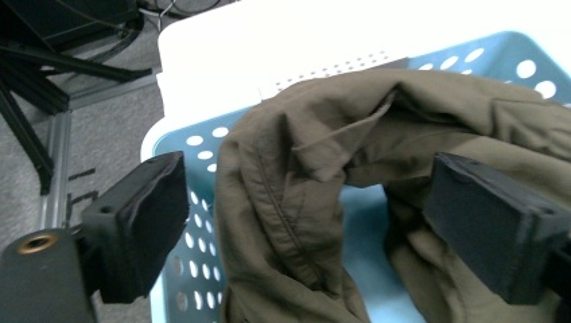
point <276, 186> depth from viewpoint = 0.103 m
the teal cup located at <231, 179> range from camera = Not found
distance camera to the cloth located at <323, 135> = 0.082 m
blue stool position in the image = Not in view
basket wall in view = 1
